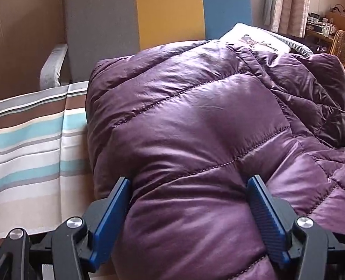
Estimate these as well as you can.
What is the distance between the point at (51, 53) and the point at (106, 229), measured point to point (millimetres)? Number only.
949
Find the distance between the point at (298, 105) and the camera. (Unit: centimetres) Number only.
17.7
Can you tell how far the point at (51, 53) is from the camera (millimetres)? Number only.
776
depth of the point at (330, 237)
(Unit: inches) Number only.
2.5
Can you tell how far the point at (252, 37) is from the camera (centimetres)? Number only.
86.1
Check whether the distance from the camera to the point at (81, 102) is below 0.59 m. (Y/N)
Y
